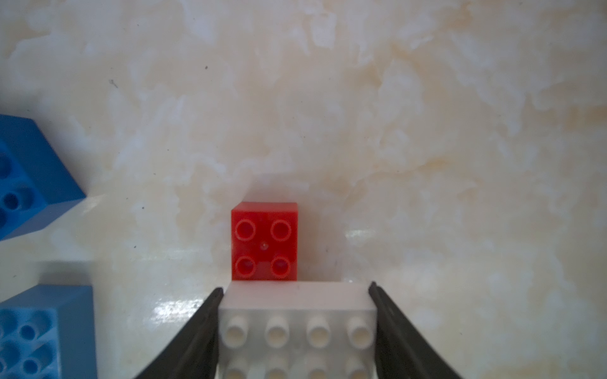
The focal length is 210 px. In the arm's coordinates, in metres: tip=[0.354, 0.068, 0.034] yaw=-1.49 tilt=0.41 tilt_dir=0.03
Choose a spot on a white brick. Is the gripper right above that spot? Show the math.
White brick: pixel (297, 328)
Spot straight below the gripper: (298, 304)
Gap right in the image ~ -0.001 m
Gap up in the image ~ 0.005 m (measured parallel to the ground, though from here the point appears below the landing spot)
Image right, in the arm's axes = (cos(yaw), sin(yaw)) = (cos(-1.49), sin(-1.49)) = (0.081, -0.997)
Image up, in the arm's axes = (-sin(yaw), cos(yaw)) = (0.997, 0.081)
Move = gap right * image right + gap up * image up = -0.001 * (0.081, -0.997) + 0.005 * (0.997, 0.081) = (0.005, 0.001) m
Target = tip + move = (0.354, 0.068) + (0.005, 0.001) = (0.359, 0.069) m
Length of the move = sqrt(0.005**2 + 0.001**2) = 0.005 m
Lined up (within 0.02 m)? 0.005 < 0.02, so yes
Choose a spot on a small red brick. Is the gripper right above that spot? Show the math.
Small red brick: pixel (265, 241)
Spot straight below the gripper: (298, 304)
Gap right in the image ~ -0.014 m
Gap up in the image ~ 0.027 m
Image right, in the arm's axes = (cos(yaw), sin(yaw)) = (cos(-1.49), sin(-1.49)) = (0.081, -0.997)
Image up, in the arm's axes = (-sin(yaw), cos(yaw)) = (0.997, 0.081)
Move = gap right * image right + gap up * image up = -0.014 * (0.081, -0.997) + 0.027 * (0.997, 0.081) = (0.026, 0.016) m
Target = tip + move = (0.354, 0.068) + (0.026, 0.016) = (0.380, 0.084) m
Length of the move = sqrt(0.026**2 + 0.016**2) = 0.031 m
Lined up (within 0.02 m)? 0.031 >= 0.02, so no
